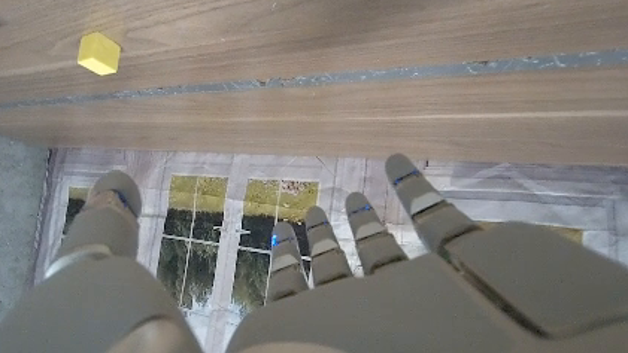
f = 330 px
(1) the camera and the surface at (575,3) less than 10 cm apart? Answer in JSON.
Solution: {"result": false}
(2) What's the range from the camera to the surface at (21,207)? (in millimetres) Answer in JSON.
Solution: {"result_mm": 808}
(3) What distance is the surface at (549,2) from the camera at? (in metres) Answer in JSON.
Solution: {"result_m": 0.223}
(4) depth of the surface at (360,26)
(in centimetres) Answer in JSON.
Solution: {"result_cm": 25.5}
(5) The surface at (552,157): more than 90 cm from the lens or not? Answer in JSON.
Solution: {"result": false}
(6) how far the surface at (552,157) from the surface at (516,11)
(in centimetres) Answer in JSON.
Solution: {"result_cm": 30.4}
